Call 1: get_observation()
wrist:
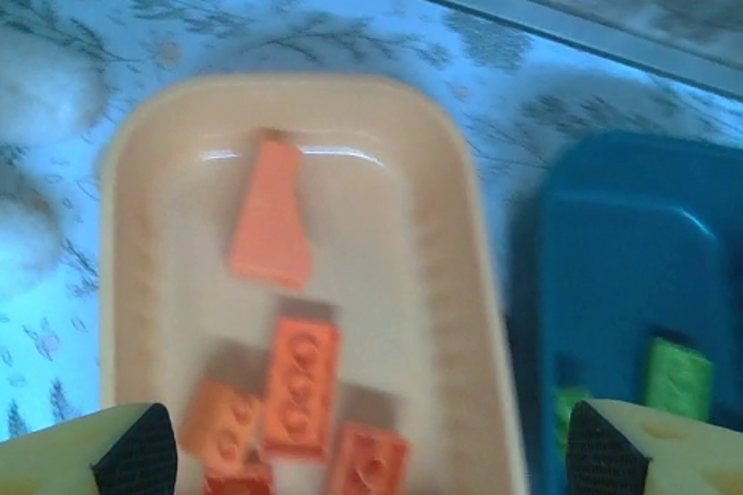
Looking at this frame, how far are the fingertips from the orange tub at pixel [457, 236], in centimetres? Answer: around 20.6 cm
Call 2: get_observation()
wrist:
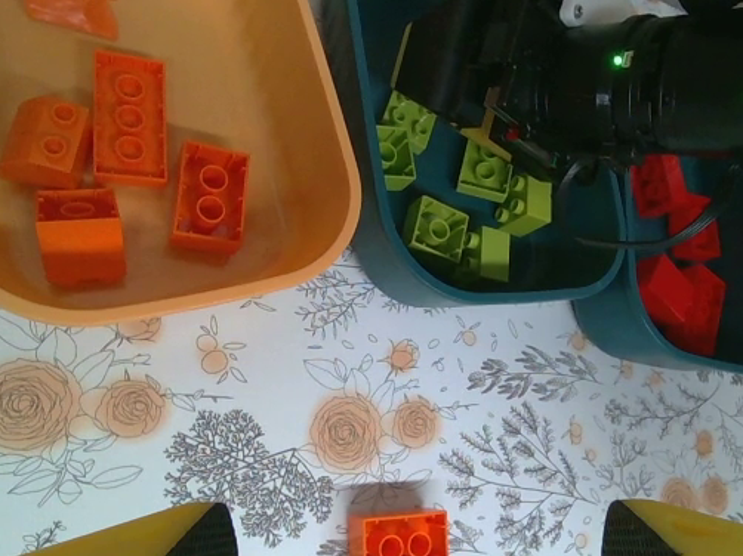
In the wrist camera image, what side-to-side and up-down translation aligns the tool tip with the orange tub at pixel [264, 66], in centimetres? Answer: 8.0 cm left; 5.9 cm up
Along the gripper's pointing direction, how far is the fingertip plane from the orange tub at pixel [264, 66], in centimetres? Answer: around 26.6 cm
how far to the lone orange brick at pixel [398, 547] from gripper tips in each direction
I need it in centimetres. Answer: 0.7 cm left; 15.7 cm down; 13.8 cm forward
